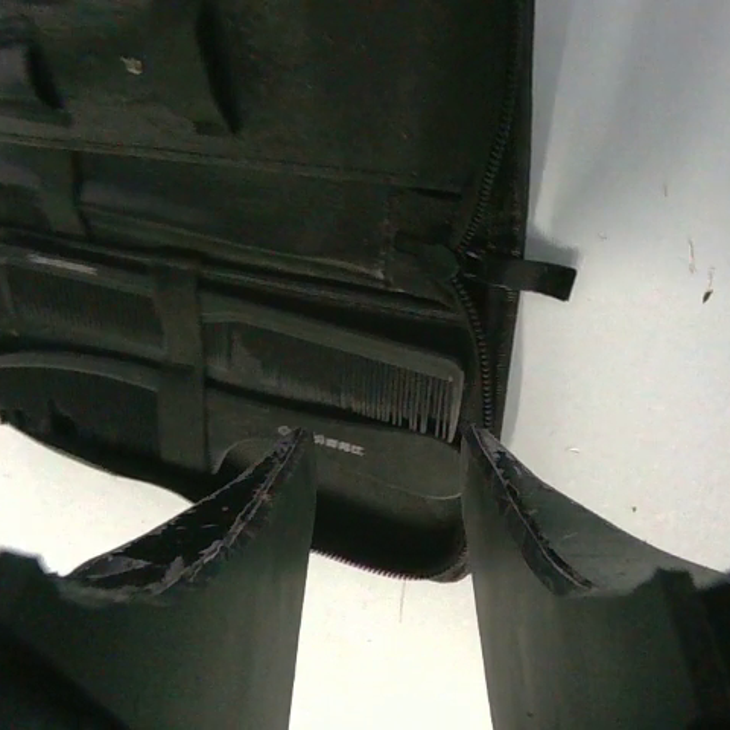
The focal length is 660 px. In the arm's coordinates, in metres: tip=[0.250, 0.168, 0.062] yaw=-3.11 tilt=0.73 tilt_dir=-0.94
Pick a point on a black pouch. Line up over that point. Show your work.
Black pouch: at (230, 168)
Going straight down, the gripper lands at: (451, 392)
Gap right in the picture ≈ -0.067 m
Gap up in the picture ≈ 0.060 m
Picture right, in the arm's axes = (cos(yaw), sin(yaw)) = (cos(-3.11), sin(-3.11)) = (-1.000, -0.032)
Picture up, in the arm's axes = (-sin(yaw), cos(yaw)) = (0.032, -1.000)
Move = gap right * picture right + gap up * picture up = -0.067 * (-1.000, -0.032) + 0.060 * (0.032, -1.000) = (0.069, -0.058) m
Goal = tip + move = (0.250, 0.168) + (0.069, -0.058) = (0.319, 0.110) m
Length of the move = sqrt(0.069^2 + (-0.058)^2) = 0.090 m
Already lined up (within 0.02 m)? 0.090 >= 0.02, so no
